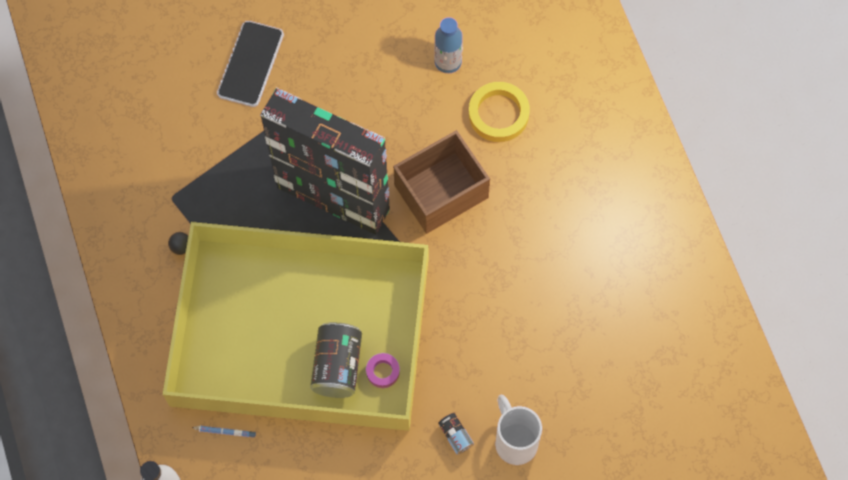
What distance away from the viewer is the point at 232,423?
276.1 cm

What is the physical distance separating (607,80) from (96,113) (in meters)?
0.909

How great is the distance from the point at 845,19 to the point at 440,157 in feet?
4.374

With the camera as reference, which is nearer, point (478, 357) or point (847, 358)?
point (478, 357)

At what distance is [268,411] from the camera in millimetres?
2733

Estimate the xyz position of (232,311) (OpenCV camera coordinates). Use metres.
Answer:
(-0.324, 0.121, 2.826)

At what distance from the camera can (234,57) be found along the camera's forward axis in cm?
298.9

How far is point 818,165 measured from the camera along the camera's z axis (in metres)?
3.666

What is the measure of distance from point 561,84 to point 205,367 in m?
0.803

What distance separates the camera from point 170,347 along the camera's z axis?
8.954 feet

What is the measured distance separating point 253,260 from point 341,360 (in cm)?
26.4

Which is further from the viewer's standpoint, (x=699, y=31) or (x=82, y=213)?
(x=699, y=31)

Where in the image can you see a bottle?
(448, 46)

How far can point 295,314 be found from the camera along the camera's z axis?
2824 millimetres

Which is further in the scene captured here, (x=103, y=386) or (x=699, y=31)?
(x=699, y=31)

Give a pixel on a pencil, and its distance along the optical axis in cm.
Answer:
[225, 431], 274.7 cm

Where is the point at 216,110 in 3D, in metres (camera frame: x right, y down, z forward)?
(-0.367, -0.229, 2.961)

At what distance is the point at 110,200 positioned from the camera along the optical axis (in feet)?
9.521

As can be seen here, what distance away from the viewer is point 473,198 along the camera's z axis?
2855 mm
